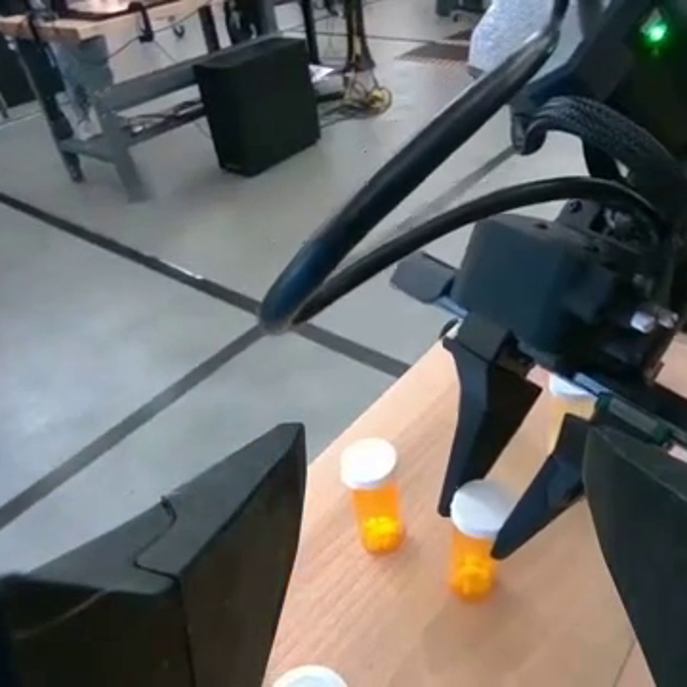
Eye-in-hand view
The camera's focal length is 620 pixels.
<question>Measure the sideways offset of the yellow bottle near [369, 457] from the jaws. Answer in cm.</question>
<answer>Maybe 2.6 centimetres to the left.</answer>
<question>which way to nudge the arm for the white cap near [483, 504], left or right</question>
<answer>Should be right.</answer>
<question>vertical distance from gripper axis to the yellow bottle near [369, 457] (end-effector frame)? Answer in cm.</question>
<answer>9.2 centimetres down.</answer>
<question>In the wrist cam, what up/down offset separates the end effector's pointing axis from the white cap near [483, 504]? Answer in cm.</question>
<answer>9.9 centimetres down.</answer>
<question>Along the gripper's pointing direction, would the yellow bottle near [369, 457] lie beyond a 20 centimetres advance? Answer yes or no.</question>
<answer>No.</answer>
